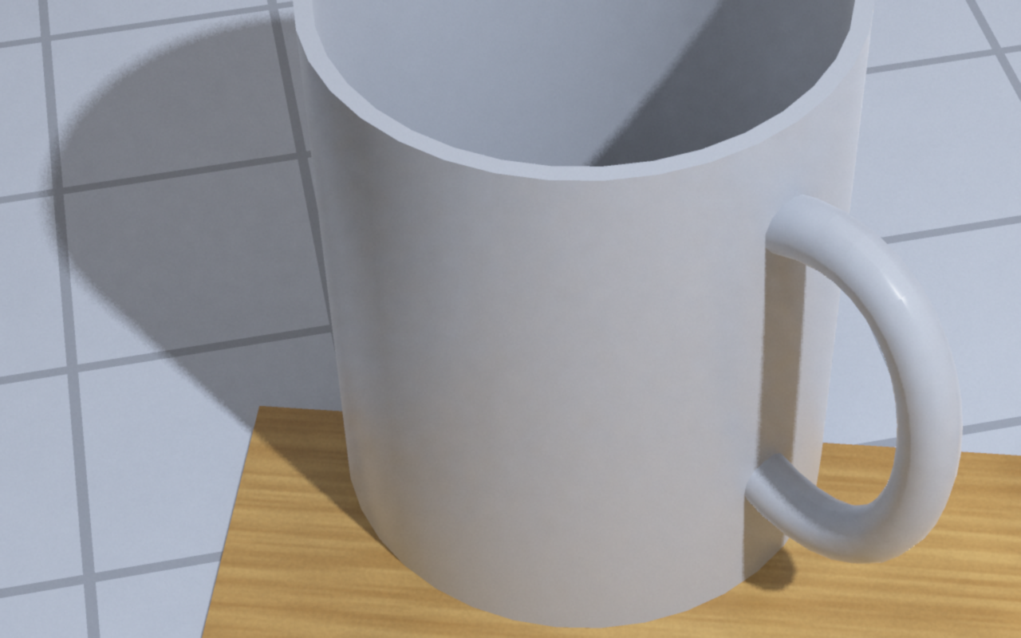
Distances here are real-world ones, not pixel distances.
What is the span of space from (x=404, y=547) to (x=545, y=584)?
0.030 meters

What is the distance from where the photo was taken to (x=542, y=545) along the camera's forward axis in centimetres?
38.4

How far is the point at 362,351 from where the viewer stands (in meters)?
0.376

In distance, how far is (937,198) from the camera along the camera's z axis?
476mm

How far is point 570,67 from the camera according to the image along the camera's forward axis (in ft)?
1.378

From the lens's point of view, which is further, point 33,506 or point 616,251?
point 33,506

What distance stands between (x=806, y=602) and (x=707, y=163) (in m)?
0.112

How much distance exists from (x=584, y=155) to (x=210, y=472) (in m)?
0.095

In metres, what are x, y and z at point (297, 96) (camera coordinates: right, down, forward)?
(-0.048, -0.051, 0.504)

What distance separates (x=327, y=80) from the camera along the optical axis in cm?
33.7

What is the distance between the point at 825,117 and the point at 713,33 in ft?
0.240

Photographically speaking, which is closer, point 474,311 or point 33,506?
point 474,311

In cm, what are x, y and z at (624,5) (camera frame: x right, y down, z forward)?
(2.1, -5.8, 40.8)

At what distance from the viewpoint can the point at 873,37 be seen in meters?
0.513

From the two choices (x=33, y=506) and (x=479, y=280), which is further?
(x=33, y=506)

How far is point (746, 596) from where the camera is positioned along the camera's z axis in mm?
404

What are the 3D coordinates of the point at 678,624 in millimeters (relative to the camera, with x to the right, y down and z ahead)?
(30, 55, 400)

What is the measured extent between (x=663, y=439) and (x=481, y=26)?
90 mm

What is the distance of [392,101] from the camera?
404mm

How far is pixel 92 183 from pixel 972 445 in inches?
7.76

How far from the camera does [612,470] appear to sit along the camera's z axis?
368 mm
